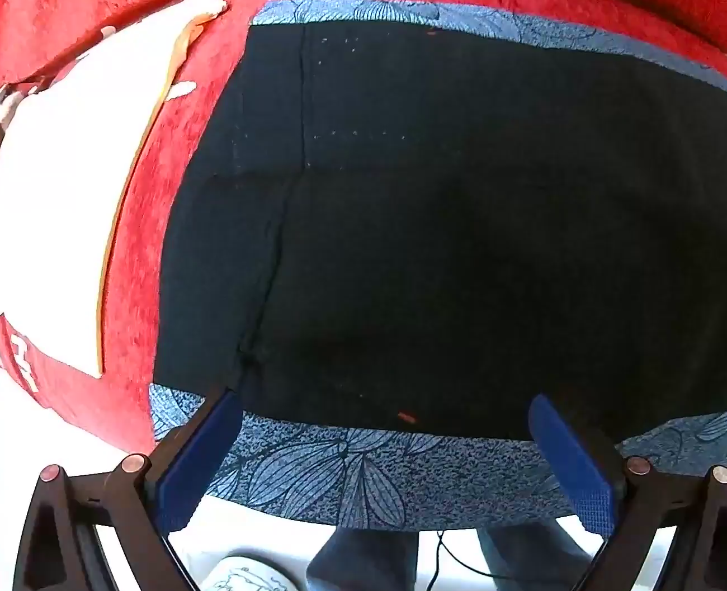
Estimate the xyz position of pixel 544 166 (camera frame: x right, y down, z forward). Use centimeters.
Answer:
(9.0, -6.5, 14.7)

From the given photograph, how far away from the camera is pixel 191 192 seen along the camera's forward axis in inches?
6.74

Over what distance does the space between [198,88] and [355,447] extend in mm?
264

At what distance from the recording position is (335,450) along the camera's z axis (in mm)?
132

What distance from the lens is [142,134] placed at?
0.201m

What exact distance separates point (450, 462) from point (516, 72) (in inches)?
8.47

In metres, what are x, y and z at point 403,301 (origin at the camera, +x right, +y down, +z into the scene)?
(0.016, 0.003, 0.139)

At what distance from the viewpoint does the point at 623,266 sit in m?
0.130

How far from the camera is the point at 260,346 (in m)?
0.141

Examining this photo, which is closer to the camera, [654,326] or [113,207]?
[654,326]

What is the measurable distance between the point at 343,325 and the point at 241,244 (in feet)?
0.206

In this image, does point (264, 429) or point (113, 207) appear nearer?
point (264, 429)

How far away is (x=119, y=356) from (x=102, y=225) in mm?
94

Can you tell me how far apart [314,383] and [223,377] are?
0.041 meters

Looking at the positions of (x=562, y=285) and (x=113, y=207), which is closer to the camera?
(x=562, y=285)

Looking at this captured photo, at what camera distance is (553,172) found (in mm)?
146

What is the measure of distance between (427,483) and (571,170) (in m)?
0.164

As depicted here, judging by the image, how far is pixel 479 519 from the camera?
11.9cm

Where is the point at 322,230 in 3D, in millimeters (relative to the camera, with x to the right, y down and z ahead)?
(-18, -29, 151)

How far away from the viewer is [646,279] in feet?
0.418

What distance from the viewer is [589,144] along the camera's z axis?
0.146 meters
